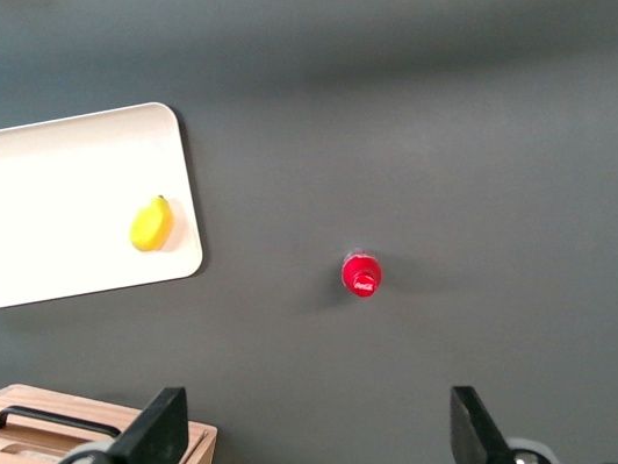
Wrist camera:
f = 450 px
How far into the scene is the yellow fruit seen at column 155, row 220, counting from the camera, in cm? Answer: 65.6
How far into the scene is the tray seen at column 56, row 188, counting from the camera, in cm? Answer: 68.3
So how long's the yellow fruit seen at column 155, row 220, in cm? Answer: 8.4
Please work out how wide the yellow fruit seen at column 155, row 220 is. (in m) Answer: 0.053
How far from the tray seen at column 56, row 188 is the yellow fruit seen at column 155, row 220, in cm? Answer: 17.4
